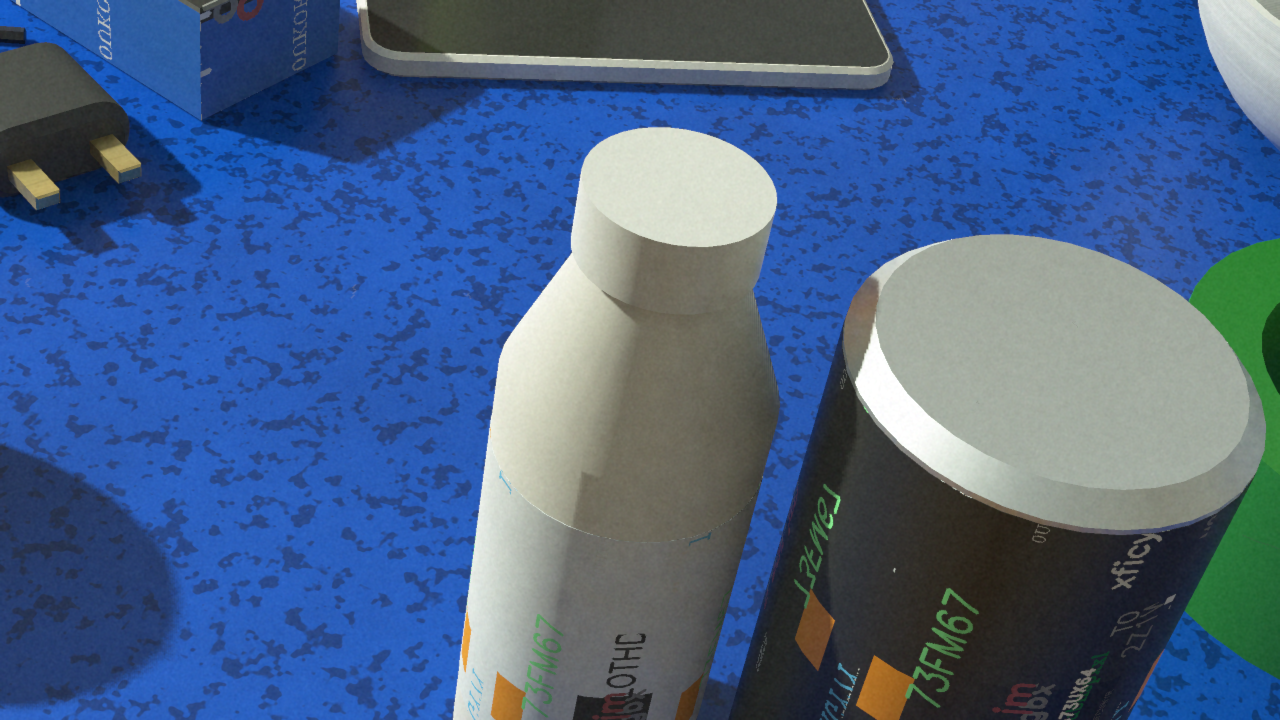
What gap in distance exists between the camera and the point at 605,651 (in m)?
0.314

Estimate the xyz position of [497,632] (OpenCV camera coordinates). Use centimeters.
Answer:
(-2.5, 4.8, 32.3)

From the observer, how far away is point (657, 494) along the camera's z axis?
28.9 centimetres

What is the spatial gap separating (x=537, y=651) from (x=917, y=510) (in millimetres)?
82

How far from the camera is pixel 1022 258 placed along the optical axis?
29.6 centimetres

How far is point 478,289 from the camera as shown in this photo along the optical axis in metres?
0.461

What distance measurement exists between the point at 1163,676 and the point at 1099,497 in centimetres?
15.6

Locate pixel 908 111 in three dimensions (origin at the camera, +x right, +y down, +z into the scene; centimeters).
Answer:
(8.1, -7.5, 55.3)

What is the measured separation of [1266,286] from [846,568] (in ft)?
0.624

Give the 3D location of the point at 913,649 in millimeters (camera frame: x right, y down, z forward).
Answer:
(42, 45, 282)

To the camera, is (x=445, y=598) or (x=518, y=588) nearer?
(x=518, y=588)

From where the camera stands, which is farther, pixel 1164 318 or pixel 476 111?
pixel 476 111

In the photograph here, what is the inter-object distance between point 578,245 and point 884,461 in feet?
0.185

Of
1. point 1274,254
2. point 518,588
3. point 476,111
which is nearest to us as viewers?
point 518,588

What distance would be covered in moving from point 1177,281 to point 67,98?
0.300 m

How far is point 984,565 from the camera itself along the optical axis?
26.6cm

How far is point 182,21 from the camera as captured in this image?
480 mm

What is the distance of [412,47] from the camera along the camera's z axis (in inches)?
20.63

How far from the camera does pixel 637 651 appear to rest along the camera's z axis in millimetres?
315

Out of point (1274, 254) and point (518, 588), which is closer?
point (518, 588)

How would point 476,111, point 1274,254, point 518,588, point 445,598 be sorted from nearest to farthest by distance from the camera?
point 518,588, point 445,598, point 1274,254, point 476,111

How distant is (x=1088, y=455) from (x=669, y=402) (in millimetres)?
63

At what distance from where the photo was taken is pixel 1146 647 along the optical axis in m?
0.285
